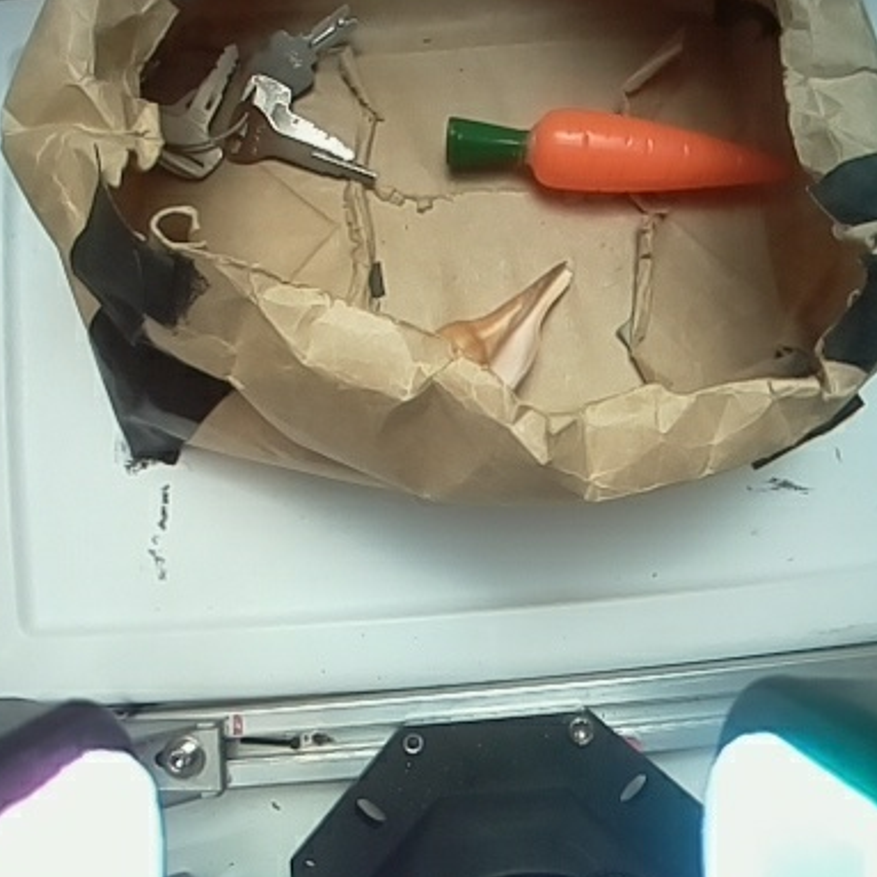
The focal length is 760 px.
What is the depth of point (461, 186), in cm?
29.2
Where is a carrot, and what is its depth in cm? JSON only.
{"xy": [575, 149], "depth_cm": 27.7}
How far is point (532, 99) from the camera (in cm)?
29.3
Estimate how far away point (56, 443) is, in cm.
28.8
